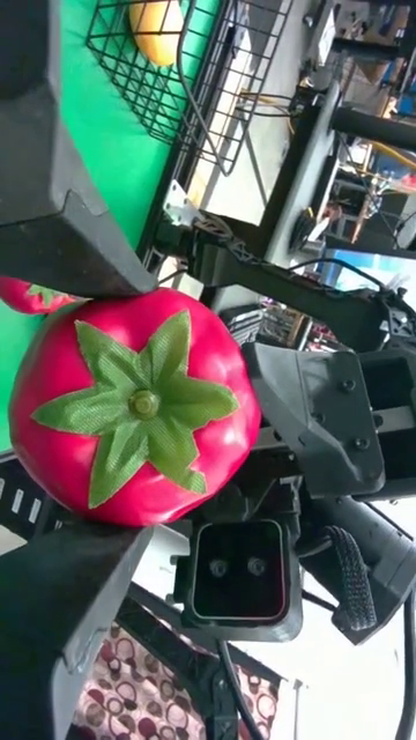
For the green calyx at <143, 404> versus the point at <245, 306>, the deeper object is the point at <245, 306>.
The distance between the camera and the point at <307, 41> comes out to 3.224 m.
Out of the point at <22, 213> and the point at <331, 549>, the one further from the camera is the point at <331, 549>.
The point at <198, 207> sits 0.722 m from the camera.
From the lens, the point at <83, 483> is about 0.088 m away.
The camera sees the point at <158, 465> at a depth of 0.089 m.
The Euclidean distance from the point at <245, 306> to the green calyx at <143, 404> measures 1.048 m.
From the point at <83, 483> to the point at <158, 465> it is 0.018 m.
